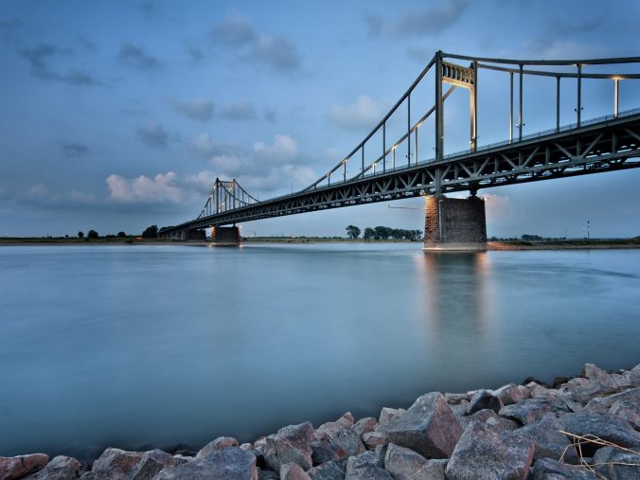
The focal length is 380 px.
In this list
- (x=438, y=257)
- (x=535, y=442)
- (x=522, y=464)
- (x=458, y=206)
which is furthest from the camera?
(x=458, y=206)

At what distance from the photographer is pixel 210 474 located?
214 cm

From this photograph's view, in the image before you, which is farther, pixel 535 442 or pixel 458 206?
pixel 458 206

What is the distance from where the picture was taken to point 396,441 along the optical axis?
268cm

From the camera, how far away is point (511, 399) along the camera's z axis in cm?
385

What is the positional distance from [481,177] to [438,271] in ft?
65.5

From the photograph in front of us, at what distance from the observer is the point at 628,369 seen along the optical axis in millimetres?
5607

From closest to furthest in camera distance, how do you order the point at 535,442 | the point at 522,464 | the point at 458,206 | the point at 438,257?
the point at 522,464
the point at 535,442
the point at 438,257
the point at 458,206

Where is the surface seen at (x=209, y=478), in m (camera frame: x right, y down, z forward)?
(-0.60, 1.31, 2.12)

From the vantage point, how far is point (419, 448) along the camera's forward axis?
2.59 m

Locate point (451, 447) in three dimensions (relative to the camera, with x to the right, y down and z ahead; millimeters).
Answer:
(918, 1448, 2666)

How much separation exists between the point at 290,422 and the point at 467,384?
2.39m

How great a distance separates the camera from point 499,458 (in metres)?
2.13

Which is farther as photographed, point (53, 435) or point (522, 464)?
point (53, 435)

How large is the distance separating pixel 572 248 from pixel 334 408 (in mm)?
73612

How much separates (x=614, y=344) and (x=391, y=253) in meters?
48.5

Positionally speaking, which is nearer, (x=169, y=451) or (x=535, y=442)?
(x=535, y=442)

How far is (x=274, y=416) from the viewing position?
4123 mm

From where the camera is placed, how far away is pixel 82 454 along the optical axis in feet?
11.3

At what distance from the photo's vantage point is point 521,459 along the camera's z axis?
211 cm

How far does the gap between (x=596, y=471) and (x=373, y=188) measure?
50.9 meters

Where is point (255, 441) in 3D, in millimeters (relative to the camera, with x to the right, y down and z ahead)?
(-587, 1834, 3504)

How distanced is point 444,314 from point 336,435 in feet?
23.3
